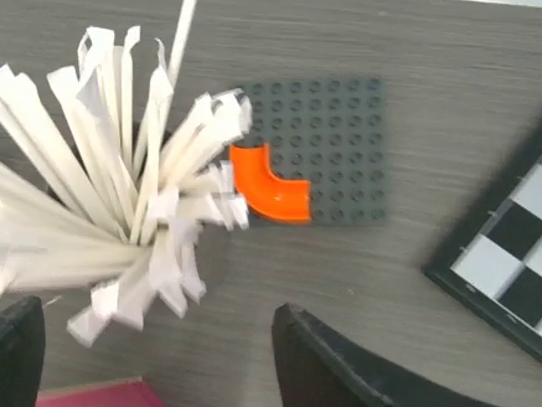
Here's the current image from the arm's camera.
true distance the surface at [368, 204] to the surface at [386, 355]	12.2 cm
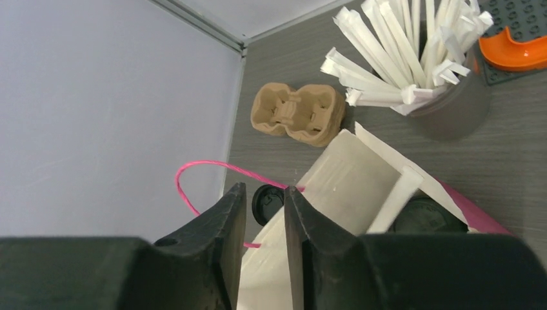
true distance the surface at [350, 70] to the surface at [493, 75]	22.9 cm
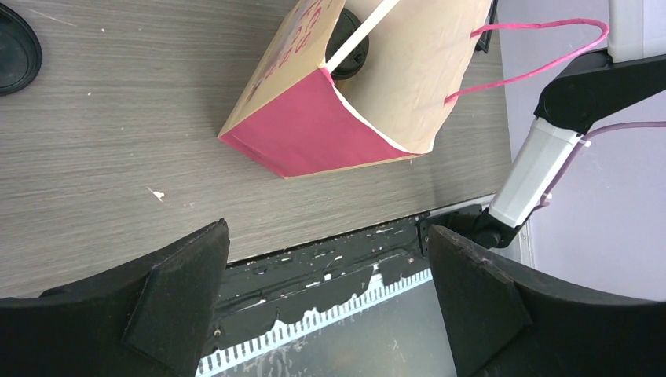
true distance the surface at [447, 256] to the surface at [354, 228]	43.4 cm
